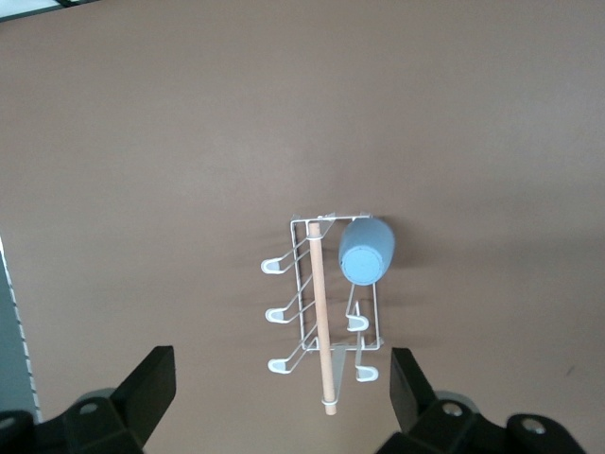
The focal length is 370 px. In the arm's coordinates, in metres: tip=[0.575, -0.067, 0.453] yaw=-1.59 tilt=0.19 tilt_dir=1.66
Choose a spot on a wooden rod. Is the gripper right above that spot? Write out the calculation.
Wooden rod: pixel (314, 226)
Going straight down, the gripper lands at: (342, 254)
Gap right in the image ~ -0.030 m
Gap up in the image ~ 0.037 m
Image right, in the arm's axes = (cos(yaw), sin(yaw)) = (cos(-1.59), sin(-1.59)) = (-0.019, -1.000)
Image up, in the arm's axes = (-sin(yaw), cos(yaw)) = (1.000, -0.019)
Move = gap right * image right + gap up * image up = -0.030 * (-0.019, -1.000) + 0.037 * (1.000, -0.019) = (0.038, 0.029) m
Target = tip + move = (0.575, -0.067) + (0.038, 0.029) = (0.613, -0.038) m
Length of the move = sqrt(0.038**2 + 0.029**2) = 0.048 m
Lined up (within 0.02 m)? 0.048 >= 0.02, so no
